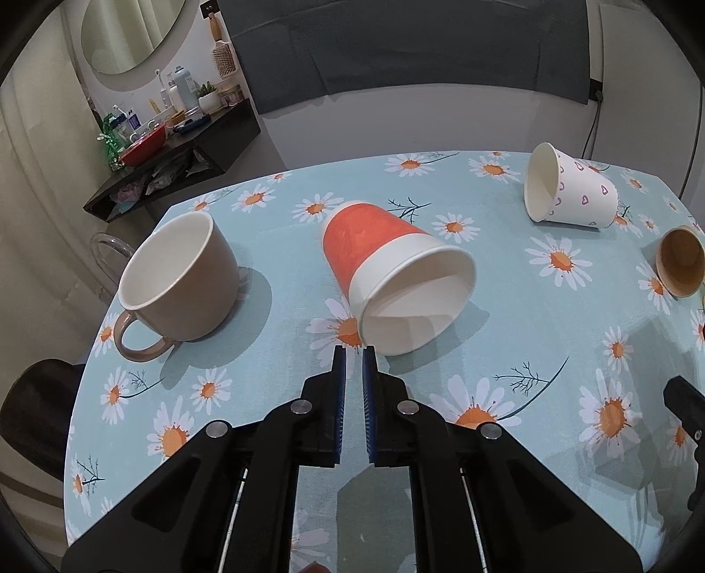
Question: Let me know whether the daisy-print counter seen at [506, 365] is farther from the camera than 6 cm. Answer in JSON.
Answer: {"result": true}

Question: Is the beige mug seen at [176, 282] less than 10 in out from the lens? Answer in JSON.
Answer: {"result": true}

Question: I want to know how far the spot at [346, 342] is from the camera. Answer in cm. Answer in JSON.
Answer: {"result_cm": 17.5}

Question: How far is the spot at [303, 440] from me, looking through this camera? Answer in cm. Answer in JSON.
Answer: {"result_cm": 6.5}

